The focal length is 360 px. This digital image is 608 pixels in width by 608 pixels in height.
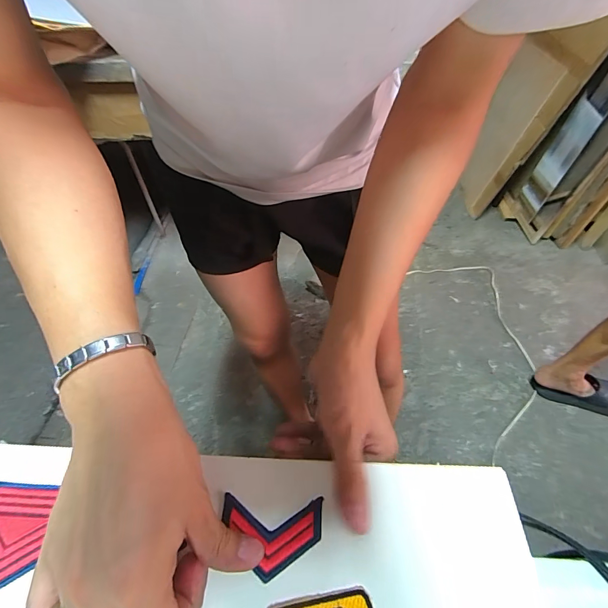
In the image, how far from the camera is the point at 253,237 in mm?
503

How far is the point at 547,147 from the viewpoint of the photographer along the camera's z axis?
153.5 centimetres

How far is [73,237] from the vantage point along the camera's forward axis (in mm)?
225

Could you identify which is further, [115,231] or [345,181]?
[345,181]

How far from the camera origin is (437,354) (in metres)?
1.17

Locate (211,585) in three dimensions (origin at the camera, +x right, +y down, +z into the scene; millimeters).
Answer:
(-56, 170, 217)

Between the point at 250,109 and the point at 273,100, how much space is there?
1.7 cm

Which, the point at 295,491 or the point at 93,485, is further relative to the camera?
the point at 295,491

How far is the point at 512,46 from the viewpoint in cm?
25.6

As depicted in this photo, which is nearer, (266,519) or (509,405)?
(266,519)

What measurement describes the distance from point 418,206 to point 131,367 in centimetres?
24.1

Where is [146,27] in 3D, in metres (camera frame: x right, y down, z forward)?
(-0.082, -0.144, 0.186)

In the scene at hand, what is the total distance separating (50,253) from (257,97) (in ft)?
0.52

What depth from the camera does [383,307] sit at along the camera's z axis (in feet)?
0.95

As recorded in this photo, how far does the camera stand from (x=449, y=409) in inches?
41.22

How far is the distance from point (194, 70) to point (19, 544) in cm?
31.6

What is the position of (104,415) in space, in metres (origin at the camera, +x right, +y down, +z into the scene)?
(-0.105, 0.059, 0.189)

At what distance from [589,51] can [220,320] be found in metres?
1.58

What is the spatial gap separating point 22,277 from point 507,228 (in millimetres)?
1822

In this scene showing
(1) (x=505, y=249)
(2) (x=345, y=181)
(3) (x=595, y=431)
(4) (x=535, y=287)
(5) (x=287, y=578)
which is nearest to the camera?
(5) (x=287, y=578)

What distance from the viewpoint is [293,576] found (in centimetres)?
21.8

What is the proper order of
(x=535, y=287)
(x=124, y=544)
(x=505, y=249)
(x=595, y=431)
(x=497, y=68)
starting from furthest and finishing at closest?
1. (x=505, y=249)
2. (x=535, y=287)
3. (x=595, y=431)
4. (x=497, y=68)
5. (x=124, y=544)

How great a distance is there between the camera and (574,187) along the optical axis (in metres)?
1.39
